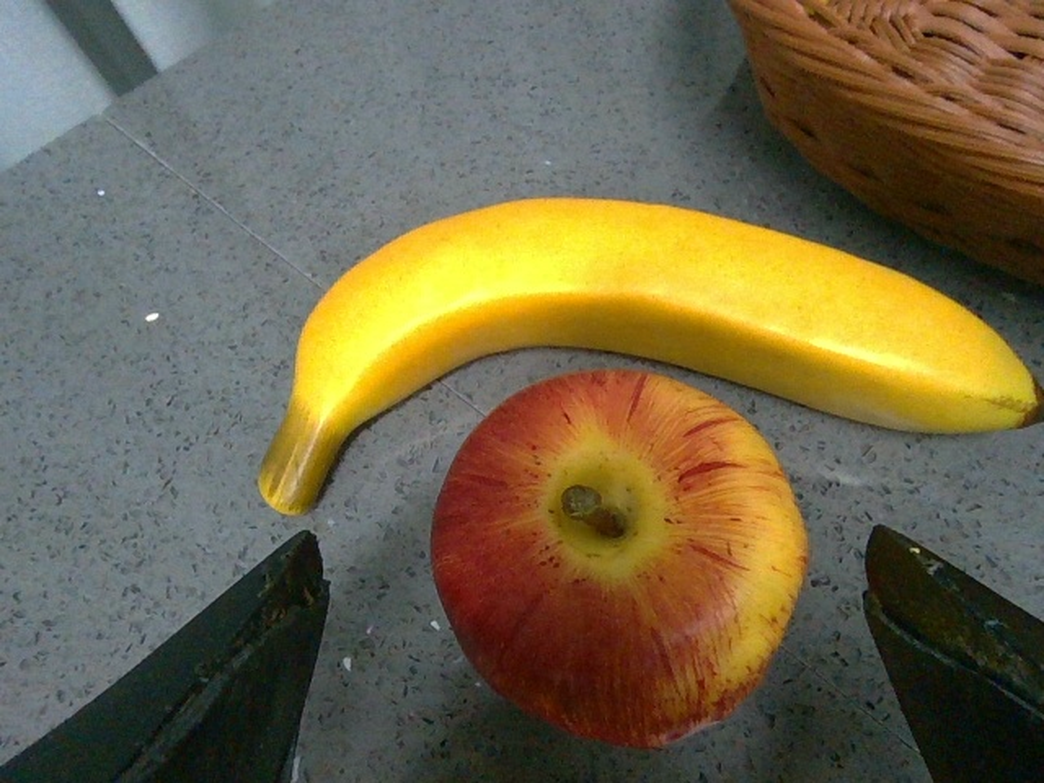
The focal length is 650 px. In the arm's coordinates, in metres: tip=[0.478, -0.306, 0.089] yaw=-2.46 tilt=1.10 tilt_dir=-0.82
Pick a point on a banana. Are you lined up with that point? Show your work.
Banana: at (651, 302)
Where the gripper would land if lowered straight down: (580, 548)
Gap right in the image ≈ 0.020 m
Gap up in the image ≈ 0.074 m
Image right, in the arm's axes = (cos(yaw), sin(yaw)) = (cos(-2.46), sin(-2.46)) = (-0.777, -0.630)
Image up, in the arm's axes = (-sin(yaw), cos(yaw)) = (0.630, -0.777)
Move = gap right × image right + gap up × image up = 0.020 × (-0.777, -0.630) + 0.074 × (0.630, -0.777) = (0.031, -0.070) m
Goal = tip + move = (0.478, -0.306) + (0.031, -0.070) = (0.509, -0.376) m
Length of the move = √(0.031² + (-0.070)²) = 0.077 m
Lined up (within 0.02 m)? 0.077 ≥ 0.02, so no
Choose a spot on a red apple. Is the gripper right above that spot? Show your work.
Red apple: at (622, 548)
Where the gripper would land if lowered straight down: (580, 548)
Gap right in the image ≈ 0.006 m
Gap up in the image ≈ 0.000 m
Image right, in the arm's axes = (cos(yaw), sin(yaw)) = (cos(-2.46), sin(-2.46)) = (-0.777, -0.630)
Image up, in the arm's axes = (-sin(yaw), cos(yaw)) = (0.630, -0.777)
Move = gap right × image right + gap up × image up = 0.006 × (-0.777, -0.630) + 0.000 × (0.630, -0.777) = (-0.005, -0.004) m
Goal = tip + move = (0.478, -0.306) + (-0.005, -0.004) = (0.473, -0.310) m
Length of the move = √((-0.005)² + (-0.004)²) = 0.006 m
Lined up (within 0.02 m)? 0.006 < 0.02, so yes
